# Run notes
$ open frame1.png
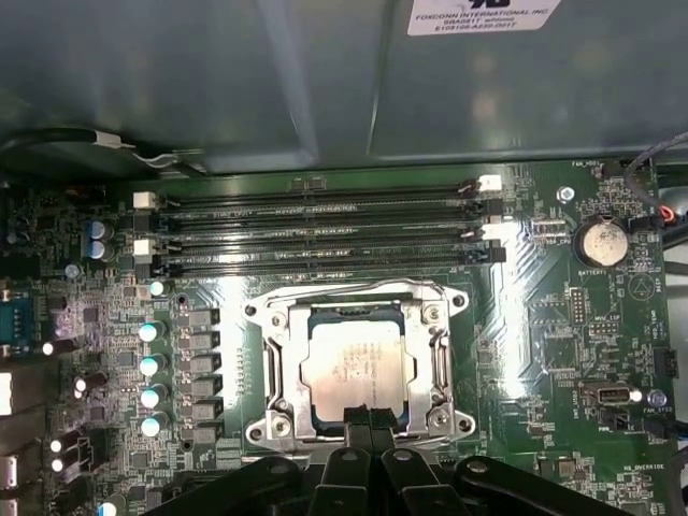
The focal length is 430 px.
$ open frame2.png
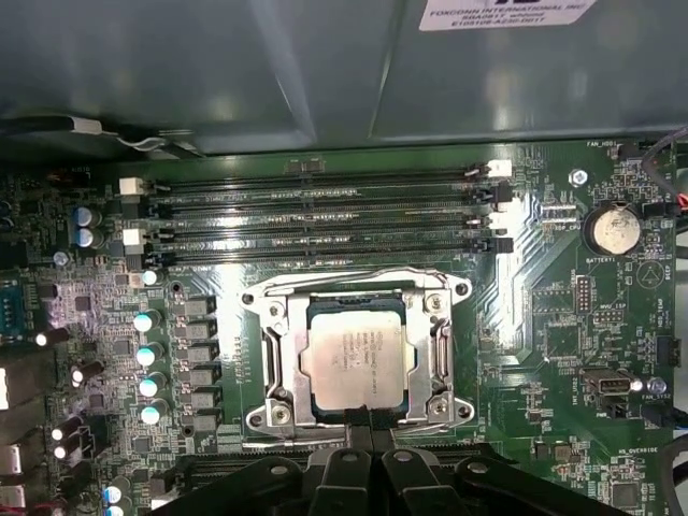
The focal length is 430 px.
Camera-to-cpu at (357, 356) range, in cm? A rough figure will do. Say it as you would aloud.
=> Eighteen centimetres.
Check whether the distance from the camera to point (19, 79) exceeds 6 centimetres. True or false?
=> True.
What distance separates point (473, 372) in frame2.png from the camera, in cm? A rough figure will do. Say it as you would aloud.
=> Nineteen centimetres.
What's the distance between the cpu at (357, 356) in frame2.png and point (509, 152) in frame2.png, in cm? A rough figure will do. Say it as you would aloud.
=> Eleven centimetres.
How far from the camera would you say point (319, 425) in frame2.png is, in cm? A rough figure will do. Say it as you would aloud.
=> Nineteen centimetres.
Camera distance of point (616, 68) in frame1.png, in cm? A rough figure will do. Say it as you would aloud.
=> Twelve centimetres.
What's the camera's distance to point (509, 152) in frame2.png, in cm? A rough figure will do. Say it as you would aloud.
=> Nineteen centimetres.
